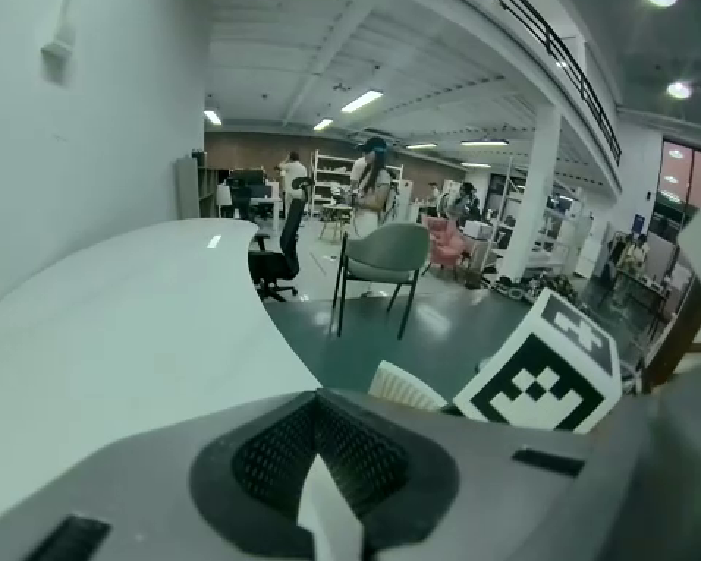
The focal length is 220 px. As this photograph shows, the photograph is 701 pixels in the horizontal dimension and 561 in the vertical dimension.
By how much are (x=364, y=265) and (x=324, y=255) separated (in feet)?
7.294

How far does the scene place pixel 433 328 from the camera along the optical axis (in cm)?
171.0

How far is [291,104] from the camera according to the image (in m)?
3.713

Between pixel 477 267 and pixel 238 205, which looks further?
pixel 477 267

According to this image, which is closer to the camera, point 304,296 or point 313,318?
point 313,318

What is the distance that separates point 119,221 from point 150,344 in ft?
2.560

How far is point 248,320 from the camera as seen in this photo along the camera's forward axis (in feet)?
0.887

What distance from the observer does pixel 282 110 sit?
4.019 meters

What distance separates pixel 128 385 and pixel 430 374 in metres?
1.396

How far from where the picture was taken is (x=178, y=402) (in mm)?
145

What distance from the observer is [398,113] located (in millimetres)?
3777

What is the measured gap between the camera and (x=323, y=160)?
196.17 inches

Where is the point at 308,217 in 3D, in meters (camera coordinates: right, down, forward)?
(-1.066, -1.662, 5.608)

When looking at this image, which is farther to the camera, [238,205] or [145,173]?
[238,205]

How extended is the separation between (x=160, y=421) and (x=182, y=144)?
69.68 inches

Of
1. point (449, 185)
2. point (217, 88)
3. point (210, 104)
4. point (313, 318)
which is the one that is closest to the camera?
point (313, 318)

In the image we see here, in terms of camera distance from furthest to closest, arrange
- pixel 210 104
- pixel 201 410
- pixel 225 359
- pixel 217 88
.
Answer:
pixel 210 104 → pixel 217 88 → pixel 225 359 → pixel 201 410

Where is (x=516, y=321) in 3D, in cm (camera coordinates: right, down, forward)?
(171.3, 40.6, 205.2)

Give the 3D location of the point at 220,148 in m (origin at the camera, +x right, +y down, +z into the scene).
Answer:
(-3.014, -3.249, 4.308)

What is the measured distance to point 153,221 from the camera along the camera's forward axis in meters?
0.826

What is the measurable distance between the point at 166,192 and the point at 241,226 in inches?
30.55

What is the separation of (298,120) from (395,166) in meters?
2.580

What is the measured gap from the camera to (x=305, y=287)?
2.391 m
